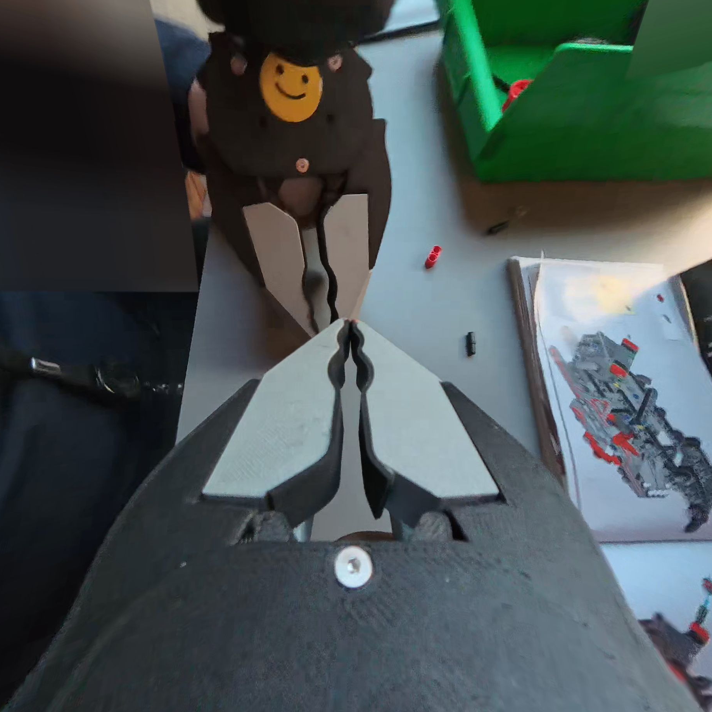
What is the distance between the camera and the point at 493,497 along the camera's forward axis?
65mm

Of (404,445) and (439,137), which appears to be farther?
(439,137)

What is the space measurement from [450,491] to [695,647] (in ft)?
0.735

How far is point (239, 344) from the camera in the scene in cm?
21.3

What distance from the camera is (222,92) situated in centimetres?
12.8

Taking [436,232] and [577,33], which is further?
[577,33]

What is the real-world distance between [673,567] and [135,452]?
0.355 m

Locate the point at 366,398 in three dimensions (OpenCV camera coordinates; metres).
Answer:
(0.003, 0.013, 0.093)

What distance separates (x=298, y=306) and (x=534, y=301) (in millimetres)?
164

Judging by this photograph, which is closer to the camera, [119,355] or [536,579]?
[536,579]

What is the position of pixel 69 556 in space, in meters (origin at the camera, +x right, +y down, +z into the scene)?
(-0.187, 0.130, 0.202)

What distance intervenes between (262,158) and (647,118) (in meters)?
0.264

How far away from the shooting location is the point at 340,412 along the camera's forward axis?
8.9 cm

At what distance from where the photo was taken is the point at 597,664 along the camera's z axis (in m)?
0.042

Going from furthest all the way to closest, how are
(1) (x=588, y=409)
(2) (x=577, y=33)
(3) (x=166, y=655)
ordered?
1. (2) (x=577, y=33)
2. (1) (x=588, y=409)
3. (3) (x=166, y=655)

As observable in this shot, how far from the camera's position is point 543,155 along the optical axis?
0.242m

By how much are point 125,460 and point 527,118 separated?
1.212 feet

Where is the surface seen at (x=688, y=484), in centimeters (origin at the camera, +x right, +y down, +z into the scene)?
(19.8, 7.7, 19.0)

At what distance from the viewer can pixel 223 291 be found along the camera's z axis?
22.3 cm

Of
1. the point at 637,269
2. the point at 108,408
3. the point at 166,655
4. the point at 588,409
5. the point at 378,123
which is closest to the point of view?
the point at 166,655

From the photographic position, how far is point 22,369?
177 mm

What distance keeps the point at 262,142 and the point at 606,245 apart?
0.904 feet

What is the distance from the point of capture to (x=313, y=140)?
0.467 ft
